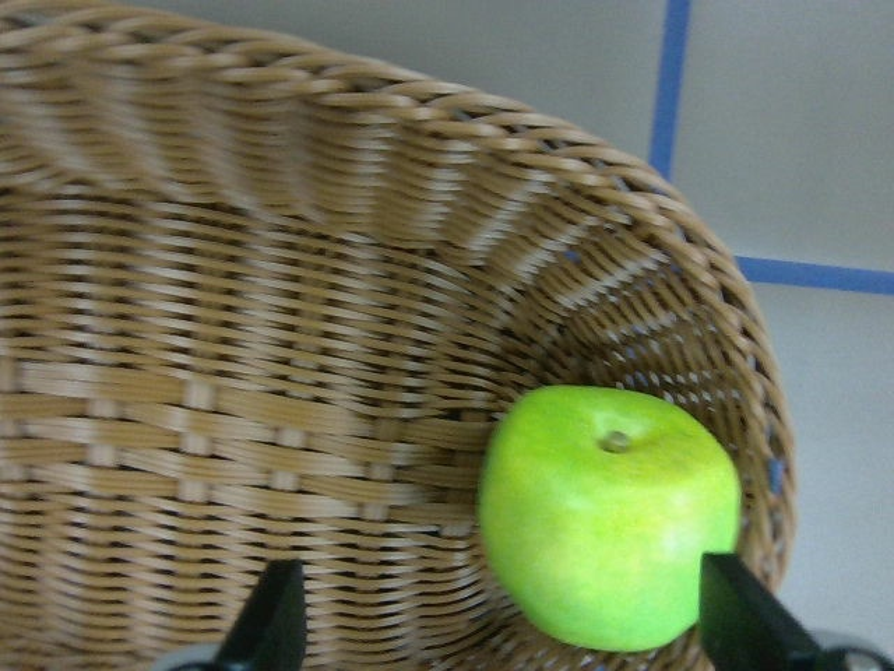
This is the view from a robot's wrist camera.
Query: Could you estimate how far the green apple is from the camera, in inches? No need to be exact.
Result: 8
Query: Can you confirm the green apple lies to the right of the end effector? (yes/no)
Result: yes
